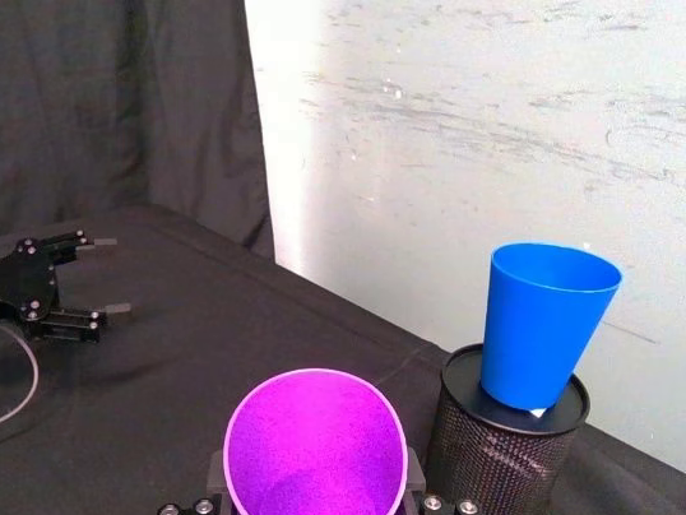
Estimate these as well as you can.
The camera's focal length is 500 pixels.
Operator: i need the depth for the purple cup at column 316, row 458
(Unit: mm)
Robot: about 176 mm
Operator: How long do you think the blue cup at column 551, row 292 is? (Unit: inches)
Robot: about 3.7 in
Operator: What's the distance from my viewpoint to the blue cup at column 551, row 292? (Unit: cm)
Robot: about 24.2 cm
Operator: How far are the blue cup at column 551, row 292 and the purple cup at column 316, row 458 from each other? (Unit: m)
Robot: about 0.149 m
